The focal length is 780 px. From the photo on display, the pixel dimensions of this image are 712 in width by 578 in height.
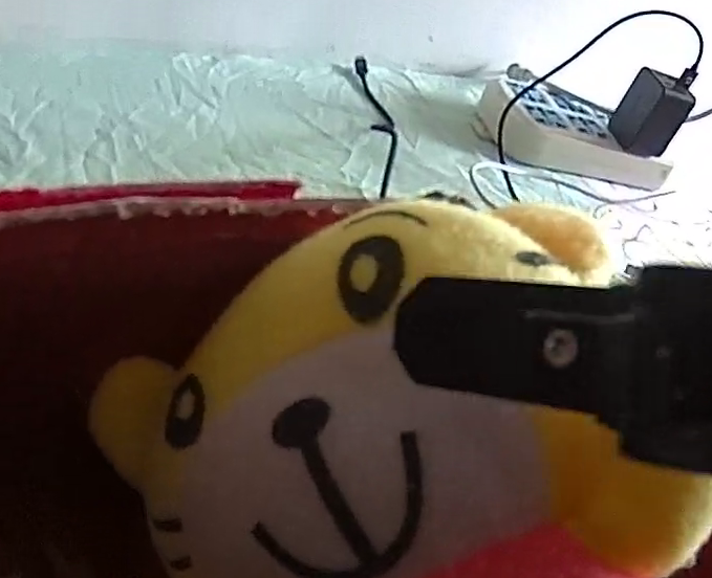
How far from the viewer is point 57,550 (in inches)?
8.20

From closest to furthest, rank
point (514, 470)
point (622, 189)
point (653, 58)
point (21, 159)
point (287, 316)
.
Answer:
1. point (514, 470)
2. point (287, 316)
3. point (21, 159)
4. point (622, 189)
5. point (653, 58)

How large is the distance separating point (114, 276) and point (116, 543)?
0.085 meters

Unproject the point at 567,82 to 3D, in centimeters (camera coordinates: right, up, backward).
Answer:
(21.1, 22.1, -77.5)

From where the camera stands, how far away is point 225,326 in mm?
184

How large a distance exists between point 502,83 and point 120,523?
0.507 metres

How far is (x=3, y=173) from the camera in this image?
401 mm

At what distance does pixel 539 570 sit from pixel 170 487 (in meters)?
0.084

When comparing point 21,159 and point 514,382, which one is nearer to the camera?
point 514,382

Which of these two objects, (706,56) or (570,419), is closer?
(570,419)

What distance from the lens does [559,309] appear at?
10.8 cm

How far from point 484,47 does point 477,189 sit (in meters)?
0.237

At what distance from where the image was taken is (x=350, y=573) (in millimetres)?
145

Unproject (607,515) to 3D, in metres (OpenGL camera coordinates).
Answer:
(0.049, -0.043, -0.141)

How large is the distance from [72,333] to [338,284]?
7.2 centimetres

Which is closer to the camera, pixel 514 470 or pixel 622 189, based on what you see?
pixel 514 470

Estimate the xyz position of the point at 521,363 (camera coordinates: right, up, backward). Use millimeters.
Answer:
(24, -11, -112)

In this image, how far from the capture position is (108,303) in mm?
191

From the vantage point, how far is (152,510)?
6.92 inches

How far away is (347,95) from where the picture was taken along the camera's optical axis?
1.959ft

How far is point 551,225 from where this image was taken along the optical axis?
194mm

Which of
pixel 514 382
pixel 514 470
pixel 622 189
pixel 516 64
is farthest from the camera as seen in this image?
pixel 516 64

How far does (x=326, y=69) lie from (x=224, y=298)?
0.459 m
